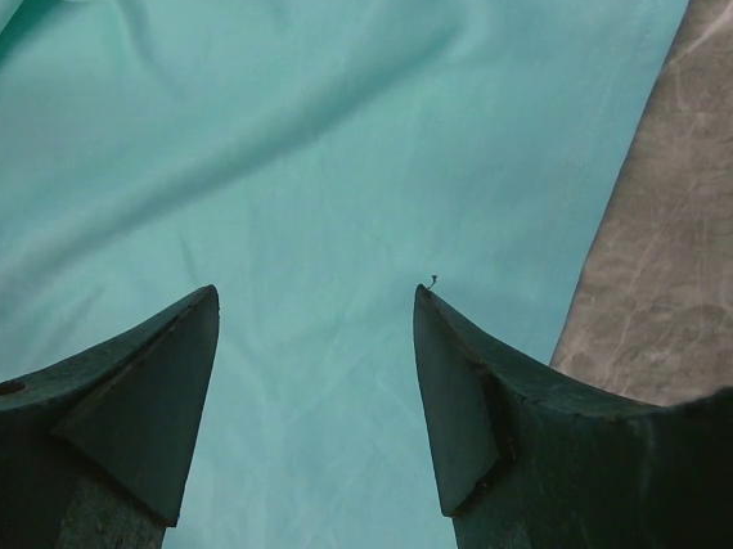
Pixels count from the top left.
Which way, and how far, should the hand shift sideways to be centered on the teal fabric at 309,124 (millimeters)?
Left by 7 mm.

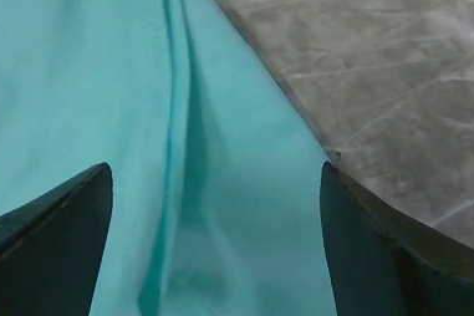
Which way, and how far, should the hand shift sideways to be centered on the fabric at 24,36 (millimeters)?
Left by 77 mm.

